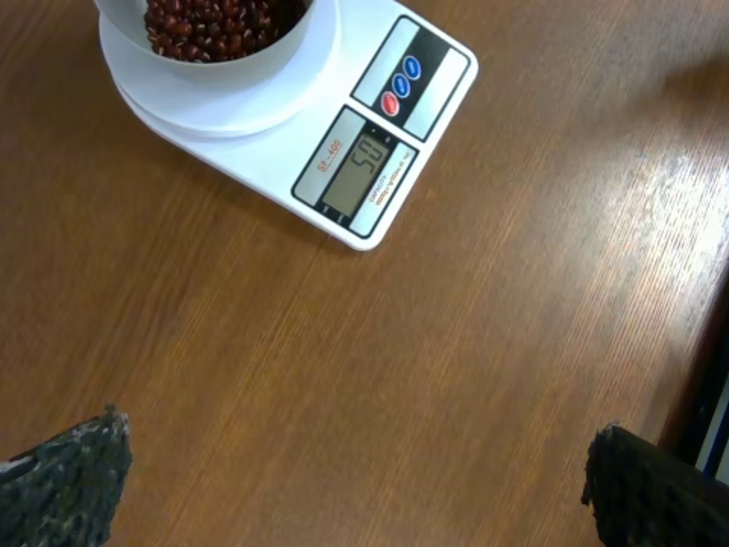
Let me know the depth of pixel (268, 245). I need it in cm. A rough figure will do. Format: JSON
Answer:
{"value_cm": 32}
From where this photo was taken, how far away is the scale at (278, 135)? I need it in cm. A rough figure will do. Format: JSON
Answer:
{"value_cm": 30}
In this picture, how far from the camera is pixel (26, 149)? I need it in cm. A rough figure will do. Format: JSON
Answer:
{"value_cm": 32}
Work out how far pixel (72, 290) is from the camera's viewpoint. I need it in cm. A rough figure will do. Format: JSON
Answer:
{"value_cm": 31}
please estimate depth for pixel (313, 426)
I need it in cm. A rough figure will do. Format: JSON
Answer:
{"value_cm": 30}
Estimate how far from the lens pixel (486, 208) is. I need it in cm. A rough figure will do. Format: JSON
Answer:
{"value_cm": 33}
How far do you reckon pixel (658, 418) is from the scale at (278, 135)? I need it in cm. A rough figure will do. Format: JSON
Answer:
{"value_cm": 30}
